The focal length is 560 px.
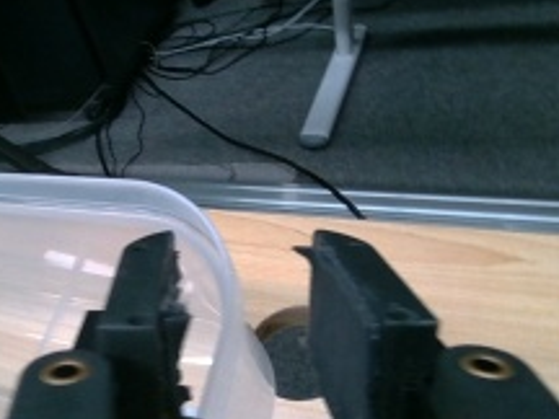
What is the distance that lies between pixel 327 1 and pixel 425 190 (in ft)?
2.87

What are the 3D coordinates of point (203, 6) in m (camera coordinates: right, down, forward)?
(-0.269, -0.703, 1.966)

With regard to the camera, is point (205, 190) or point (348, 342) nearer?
point (348, 342)

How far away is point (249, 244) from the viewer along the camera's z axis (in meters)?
0.31

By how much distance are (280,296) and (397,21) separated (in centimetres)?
156.4

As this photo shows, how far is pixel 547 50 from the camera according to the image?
149.2 centimetres

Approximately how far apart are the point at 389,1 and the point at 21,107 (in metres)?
1.12

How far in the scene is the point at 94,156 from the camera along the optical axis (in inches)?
58.58

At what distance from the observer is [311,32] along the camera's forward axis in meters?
1.73

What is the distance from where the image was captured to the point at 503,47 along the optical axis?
5.032 feet

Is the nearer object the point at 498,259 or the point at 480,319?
the point at 480,319

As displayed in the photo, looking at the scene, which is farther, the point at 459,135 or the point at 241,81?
the point at 241,81

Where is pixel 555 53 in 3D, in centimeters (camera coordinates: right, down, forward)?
(65.5, -37.5, 148.2)

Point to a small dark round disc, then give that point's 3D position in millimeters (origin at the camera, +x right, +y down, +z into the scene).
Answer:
[283,350], at (1, 67, 266)

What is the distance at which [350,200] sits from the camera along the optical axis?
1.24 m

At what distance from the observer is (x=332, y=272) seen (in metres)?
0.09

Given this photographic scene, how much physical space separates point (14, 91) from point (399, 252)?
139.0cm

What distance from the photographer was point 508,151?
1281 mm
